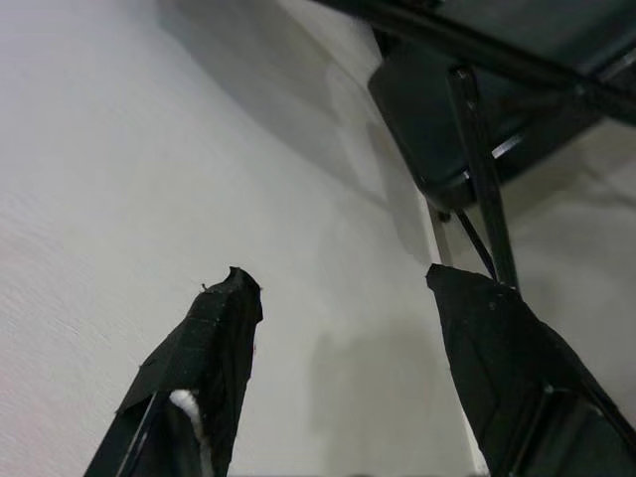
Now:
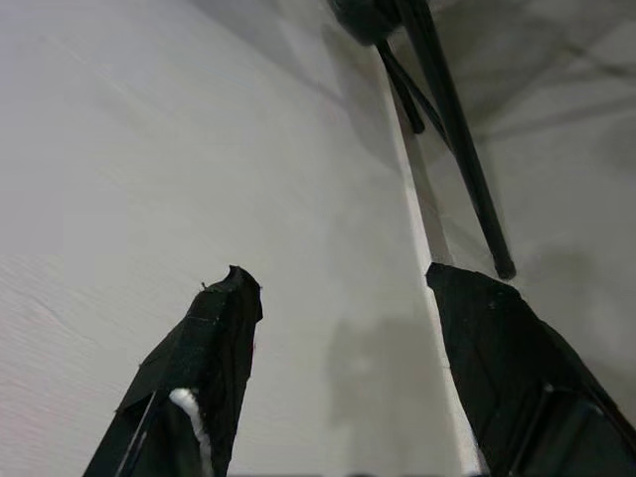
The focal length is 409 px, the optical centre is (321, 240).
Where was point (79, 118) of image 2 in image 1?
hidden
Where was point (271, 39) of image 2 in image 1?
[341, 162]
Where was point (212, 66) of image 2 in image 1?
[309, 210]
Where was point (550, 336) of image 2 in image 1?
on the gripper
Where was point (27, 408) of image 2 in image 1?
out of view
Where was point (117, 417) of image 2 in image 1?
on the gripper
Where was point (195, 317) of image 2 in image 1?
on the gripper
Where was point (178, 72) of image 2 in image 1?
[290, 227]
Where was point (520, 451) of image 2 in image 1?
on the gripper
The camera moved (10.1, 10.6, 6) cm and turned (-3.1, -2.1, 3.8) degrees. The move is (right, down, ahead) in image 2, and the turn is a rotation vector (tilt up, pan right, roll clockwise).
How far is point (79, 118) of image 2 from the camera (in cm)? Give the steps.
Match in image 1: hidden, so can't triangulate
Depth by eye ≈ 24.5 cm
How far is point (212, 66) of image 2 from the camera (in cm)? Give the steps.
Match in image 1: (309, 210)
Lens distortion: small
With the camera's turn undone = (309, 210) rotated by (3.1, 2.1, -3.8) degrees = (321, 188)
Shift in y = 188 - 66 = 122 px
Pixels from centre = 188 - 240 = -52 px
Depth = (focal length × move down - pixels from centre × move ahead) / shift = (409 × 10.6 - (-52) × 6) / 122 = (4335.4 - (-312)) / 122 = 4647.4 / 122 = 38.1 cm
